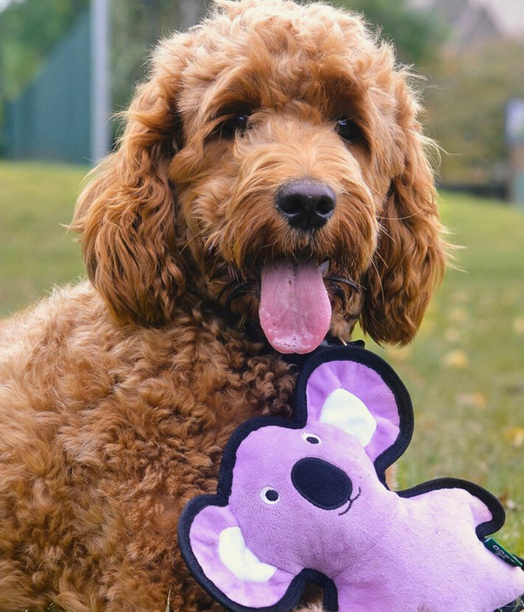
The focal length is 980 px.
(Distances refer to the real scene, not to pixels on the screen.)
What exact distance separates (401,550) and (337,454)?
1.03 ft

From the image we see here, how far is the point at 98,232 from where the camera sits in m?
3.03

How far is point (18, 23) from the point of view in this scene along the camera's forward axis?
45481 millimetres

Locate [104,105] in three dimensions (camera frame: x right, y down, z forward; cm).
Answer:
(-316, -402, 1963)

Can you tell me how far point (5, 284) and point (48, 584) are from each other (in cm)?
894

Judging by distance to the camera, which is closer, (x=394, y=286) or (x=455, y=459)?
(x=394, y=286)

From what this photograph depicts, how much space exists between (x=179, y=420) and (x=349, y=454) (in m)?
0.50

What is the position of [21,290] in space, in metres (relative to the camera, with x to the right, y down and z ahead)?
(-2.68, -0.17, 10.83)

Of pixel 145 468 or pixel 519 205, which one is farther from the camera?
pixel 519 205

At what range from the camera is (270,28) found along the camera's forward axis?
2973 mm

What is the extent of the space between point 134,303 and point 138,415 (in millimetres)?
356

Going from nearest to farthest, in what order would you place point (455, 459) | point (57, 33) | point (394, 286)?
point (394, 286), point (455, 459), point (57, 33)

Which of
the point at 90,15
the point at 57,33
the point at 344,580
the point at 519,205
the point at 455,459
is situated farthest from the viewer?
the point at 519,205

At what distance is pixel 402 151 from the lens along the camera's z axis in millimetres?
3290

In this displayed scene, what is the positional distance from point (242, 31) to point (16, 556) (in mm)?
1711

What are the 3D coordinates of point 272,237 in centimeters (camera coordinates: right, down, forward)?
(3, -19, 278)

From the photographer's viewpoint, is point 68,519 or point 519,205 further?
point 519,205

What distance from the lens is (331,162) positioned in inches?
112

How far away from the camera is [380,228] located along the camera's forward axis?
3.21m

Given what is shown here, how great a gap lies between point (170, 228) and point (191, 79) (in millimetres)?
472

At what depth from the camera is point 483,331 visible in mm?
10002

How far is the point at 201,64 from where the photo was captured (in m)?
3.05

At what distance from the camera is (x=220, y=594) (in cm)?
253
